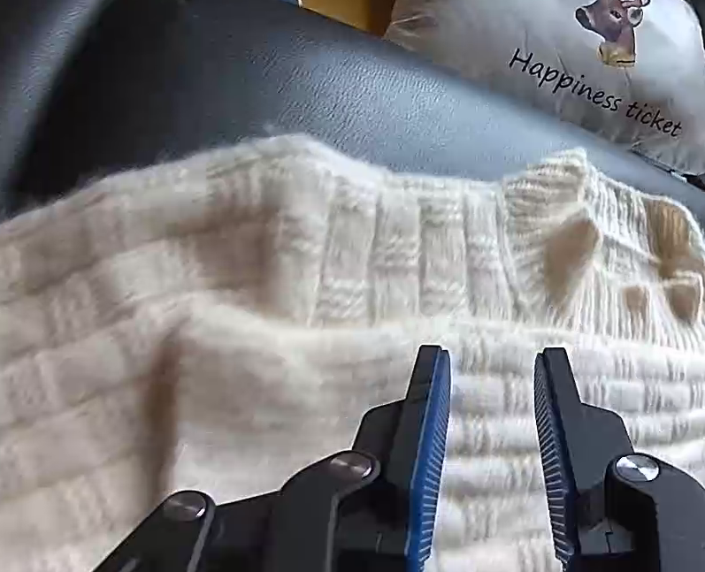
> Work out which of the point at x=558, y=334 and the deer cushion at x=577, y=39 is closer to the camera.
the point at x=558, y=334
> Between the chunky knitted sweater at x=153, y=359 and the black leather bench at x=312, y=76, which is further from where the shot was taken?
the black leather bench
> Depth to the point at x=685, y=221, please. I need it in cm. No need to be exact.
26 centimeters
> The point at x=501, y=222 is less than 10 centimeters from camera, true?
no
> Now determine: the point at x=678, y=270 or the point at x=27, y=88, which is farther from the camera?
the point at x=678, y=270
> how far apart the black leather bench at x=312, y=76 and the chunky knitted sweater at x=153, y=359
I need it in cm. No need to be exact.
15 centimeters
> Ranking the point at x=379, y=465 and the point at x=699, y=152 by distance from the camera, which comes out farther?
the point at x=699, y=152
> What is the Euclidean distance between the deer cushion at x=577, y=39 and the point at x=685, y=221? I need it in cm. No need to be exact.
36 centimeters
